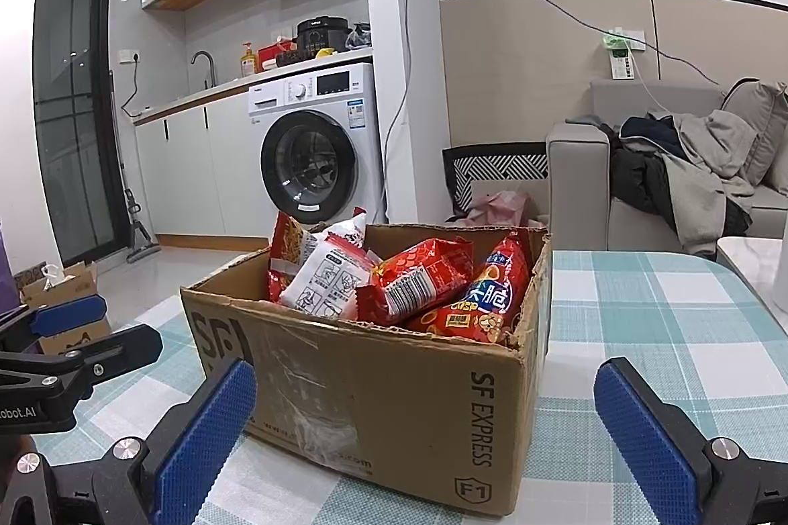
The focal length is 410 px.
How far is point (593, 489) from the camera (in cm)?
19.3
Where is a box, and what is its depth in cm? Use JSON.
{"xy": [430, 417], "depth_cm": 17.3}
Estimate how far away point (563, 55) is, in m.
1.883
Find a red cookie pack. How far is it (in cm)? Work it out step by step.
Pixel: (426, 274)
Opposite edges: (357, 307), (472, 252)
Size in pixels = sqrt((472 - 357)^2 + (307 - 252)^2) = 127 px
Actual size ≈ 7.4 cm
Depth = focal length * actual size / size in pixels = 410 * 7.4 / 127 = 23.9 cm
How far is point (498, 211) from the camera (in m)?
2.011
